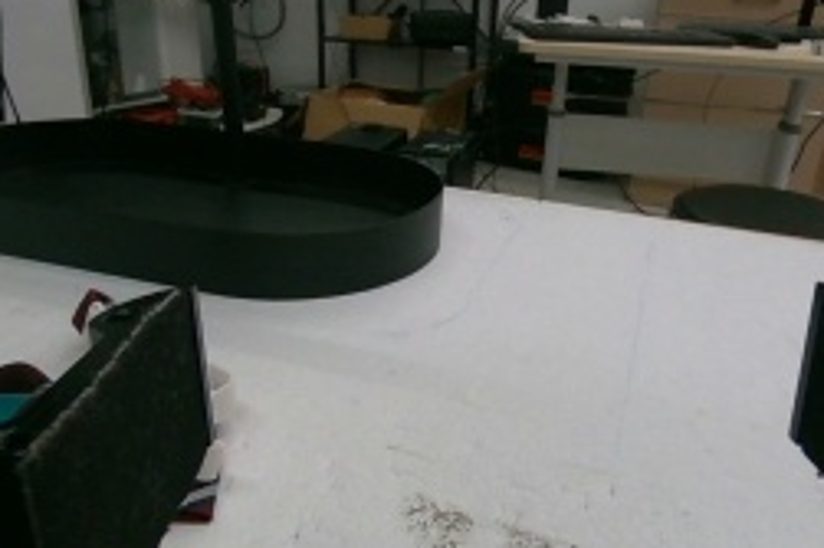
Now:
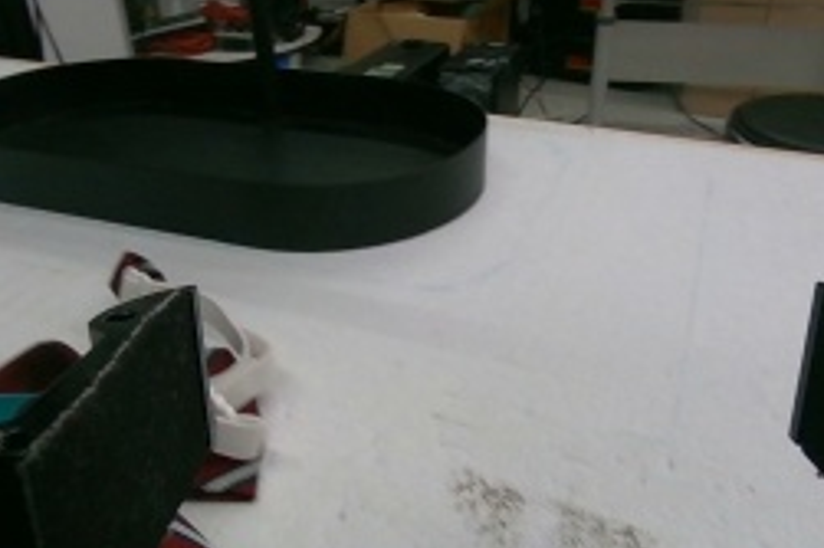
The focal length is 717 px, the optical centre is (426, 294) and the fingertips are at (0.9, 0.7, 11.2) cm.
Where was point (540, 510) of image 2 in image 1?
[488, 531]
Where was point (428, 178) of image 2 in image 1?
[386, 233]
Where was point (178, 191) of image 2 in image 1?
[144, 238]
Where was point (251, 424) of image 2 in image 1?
[216, 447]
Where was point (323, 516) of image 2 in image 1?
[278, 536]
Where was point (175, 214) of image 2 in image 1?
[139, 261]
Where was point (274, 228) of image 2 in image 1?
[236, 276]
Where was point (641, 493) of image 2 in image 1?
[584, 517]
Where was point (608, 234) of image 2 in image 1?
[555, 291]
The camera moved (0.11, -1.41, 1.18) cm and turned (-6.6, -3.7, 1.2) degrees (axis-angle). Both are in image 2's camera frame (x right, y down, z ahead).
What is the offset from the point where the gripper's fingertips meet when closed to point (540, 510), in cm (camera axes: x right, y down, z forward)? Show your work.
In image 1: (488, 531)
Lens distortion: small
Without the rotation = (488, 531) rotated by (6.6, 3.7, -1.2) degrees = (536, 442)
Parallax in y = 442 − 510 = -68 px
Pixels from centre = 442 − 294 = 148 px
Depth = (focal length × move down − pixels from centre × move ahead) / parallax = (717 × (-1.41) − 148 × 1.18) / (-68) = (-1010.97 − 174.64) / (-68) = -1185.61 / (-68) = 17.4 cm
Right of the camera = (x − centre x) × depth / focal length = (540 − 426) × 17.4 / 717 = 2.8 cm
Down from the camera = (y − centre y) × depth / focal length = (510 − 294) × 17.4 / 717 = 5.2 cm
Offset = (right, down, depth) − fingertips = (2.8, 5.2, 17.4) − (0.9, 0.7, 11.2) = (1.9, 4.5, 6.2) cm
If I closed now, would that point be between the fingertips? no
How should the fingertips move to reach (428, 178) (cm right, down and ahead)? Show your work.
In image 1: (386, 233)
Lens distortion: small
Without the rotation = (386, 233) rotated by (6.6, 3.7, -1.2) degrees = (430, 149)
Parallax in y = 149 − 178 = -29 px
Pixels from centre = 149 − 294 = -145 px
Depth = (focal length × move down − pixels from centre × move ahead) / parallax = (717 × (-1.41) − (-145) × 1.18) / (-29) = (-1010.97 − (-171.1)) / (-29) = -839.87 / (-29) = 29.0 cm
Right of the camera = (x − centre x) × depth / focal length = (428 − 426) × 29.0 / 717 = 0.1 cm
Down from the camera = (y − centre y) × depth / focal length = (178 − 294) × 29.0 / 717 = -4.7 cm
Offset = (right, down, depth) − fingertips = (0.1, -4.7, 29.0) − (0.9, 0.7, 11.2) = (-0.8, -5.4, 17.8) cm
If I closed now, would that point be between the fingertips? no
